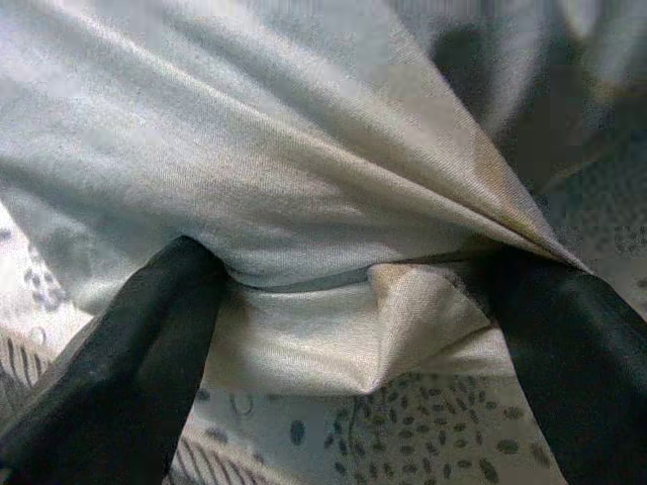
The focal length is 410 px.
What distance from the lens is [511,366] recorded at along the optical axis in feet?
0.31

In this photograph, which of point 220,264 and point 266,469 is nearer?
point 220,264

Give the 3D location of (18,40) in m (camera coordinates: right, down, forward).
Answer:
(-0.060, -0.039, 0.081)

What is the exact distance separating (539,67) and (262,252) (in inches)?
2.78

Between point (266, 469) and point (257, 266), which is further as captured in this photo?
point (266, 469)

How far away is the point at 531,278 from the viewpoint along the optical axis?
78mm

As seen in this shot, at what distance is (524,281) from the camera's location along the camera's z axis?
3.13 inches

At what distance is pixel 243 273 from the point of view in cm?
8.9

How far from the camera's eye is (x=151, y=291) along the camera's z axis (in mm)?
66

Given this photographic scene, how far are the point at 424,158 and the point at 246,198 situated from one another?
0.106ft

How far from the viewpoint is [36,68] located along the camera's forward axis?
0.08m

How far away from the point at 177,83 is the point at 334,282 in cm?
5.0

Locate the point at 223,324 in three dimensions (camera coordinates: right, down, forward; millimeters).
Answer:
(-24, 21, 98)

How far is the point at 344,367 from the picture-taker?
9.1cm

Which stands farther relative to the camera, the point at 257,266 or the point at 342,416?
the point at 342,416

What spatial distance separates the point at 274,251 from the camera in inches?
3.29
